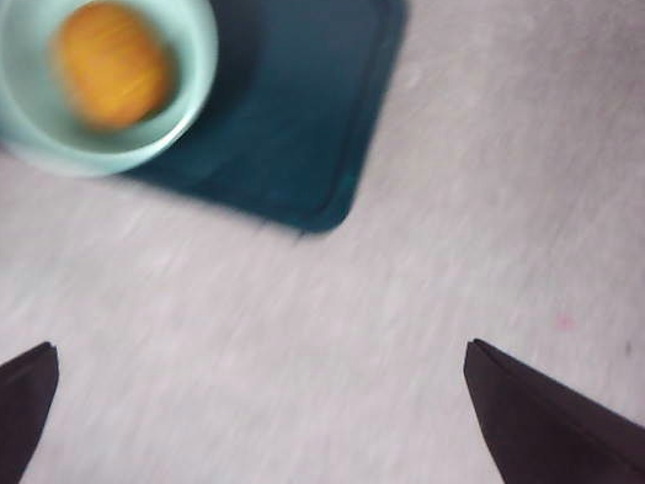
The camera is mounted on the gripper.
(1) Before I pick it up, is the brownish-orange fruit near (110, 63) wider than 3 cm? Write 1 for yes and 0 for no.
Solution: 1
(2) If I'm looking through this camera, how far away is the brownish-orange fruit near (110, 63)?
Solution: 30.5 cm.
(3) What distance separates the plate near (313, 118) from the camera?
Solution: 33.8 cm.
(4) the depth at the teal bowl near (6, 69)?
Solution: 30.4 cm.
